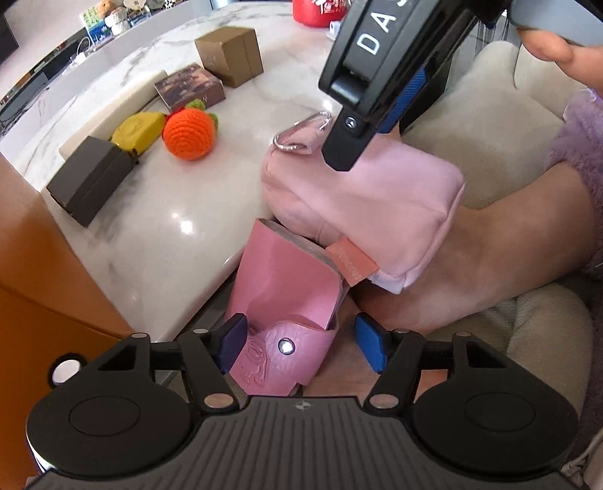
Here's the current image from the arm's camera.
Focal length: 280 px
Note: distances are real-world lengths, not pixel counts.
Any idea how far the spot at pixel (75, 222) is from the spot at pixel (119, 108)? A rough figure will do. That's roughly 14 centimeters.
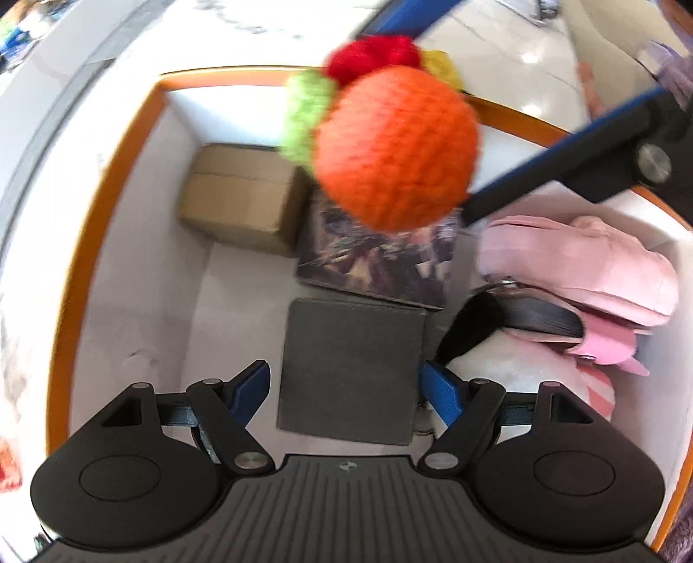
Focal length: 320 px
Any idea how far the spot at pixel (130, 53) is from the spot at pixel (292, 18)? A rough figure will do. That's roughly 24 centimeters.
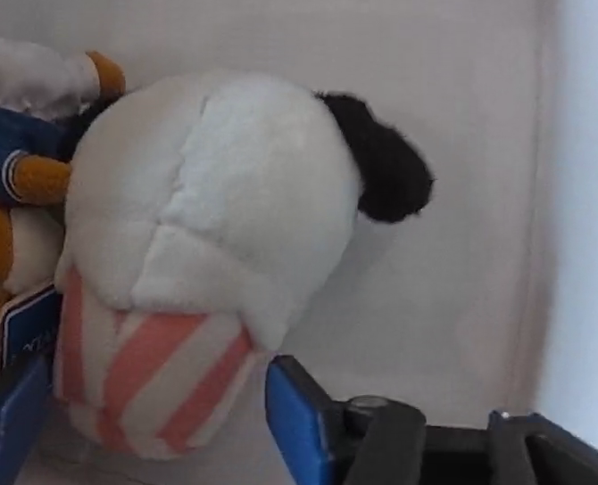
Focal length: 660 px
Any idea how far the spot at pixel (132, 139) is from the spot at pixel (485, 468)? A rough figure will do. That's roughly 12 centimeters.
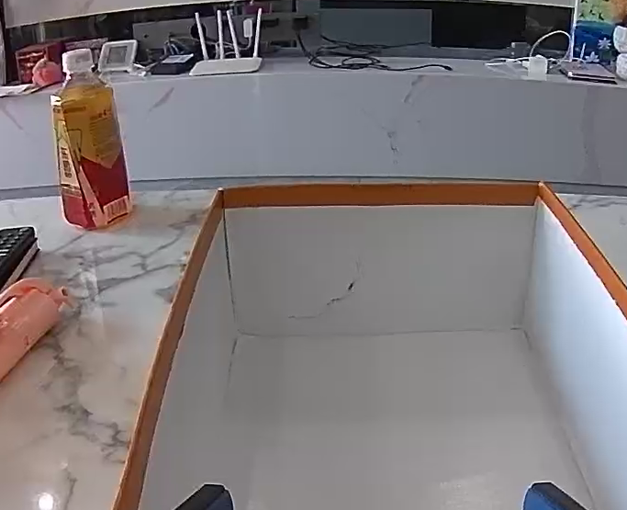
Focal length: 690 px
Any idea how far the spot at pixel (4, 217) is from the spot at pixel (391, 458)? A rough figure will do. That's roughly 58 centimeters.
